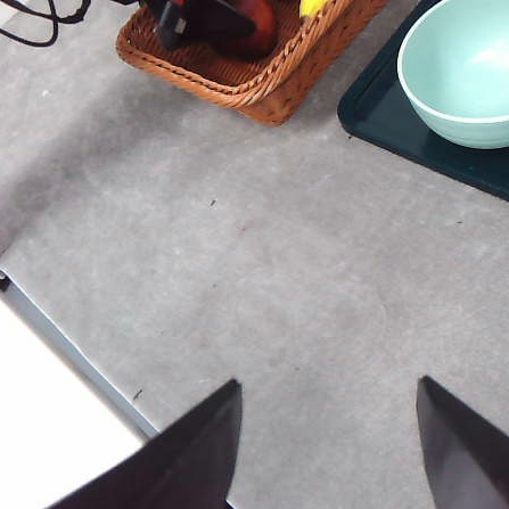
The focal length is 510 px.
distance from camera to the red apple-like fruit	0.445 m
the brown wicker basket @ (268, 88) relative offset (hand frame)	left: 0.043 m, then up: 0.061 m, then forward: 0.289 m
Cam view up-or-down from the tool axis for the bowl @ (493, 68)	up
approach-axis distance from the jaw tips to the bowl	0.296 m
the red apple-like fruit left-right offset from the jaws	left: 0.062 m
